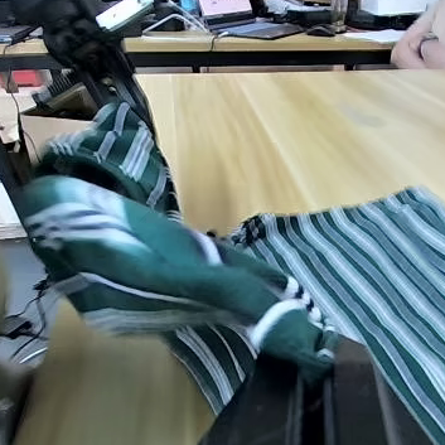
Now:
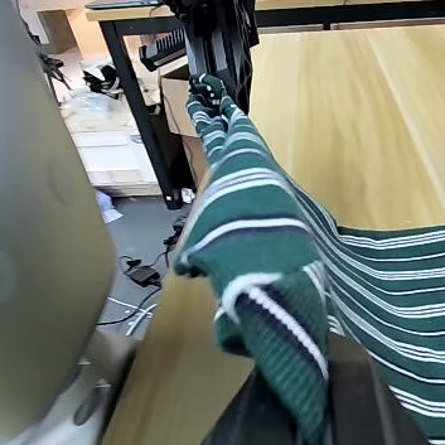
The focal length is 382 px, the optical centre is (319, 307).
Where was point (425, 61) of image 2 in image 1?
[291, 103]
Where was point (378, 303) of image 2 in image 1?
hidden
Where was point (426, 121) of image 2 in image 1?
[297, 153]
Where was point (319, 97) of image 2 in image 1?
[198, 133]
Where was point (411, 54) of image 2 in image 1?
[278, 97]
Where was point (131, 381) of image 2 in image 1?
[33, 402]
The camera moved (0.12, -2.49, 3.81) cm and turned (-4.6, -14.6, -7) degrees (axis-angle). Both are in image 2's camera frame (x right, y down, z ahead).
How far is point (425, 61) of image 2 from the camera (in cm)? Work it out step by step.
Match in image 1: (291, 103)
Lens distortion: small
With the camera's turn undone = (291, 103) rotated by (4.6, 14.6, 7) degrees = (419, 60)
Shift in x = 419 - 425 = -6 px, too small to triangulate
Depth by eye ≈ 61.5 cm
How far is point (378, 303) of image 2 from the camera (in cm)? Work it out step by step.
Match in image 1: hidden, so can't triangulate
Depth by eye ≈ 24.7 cm
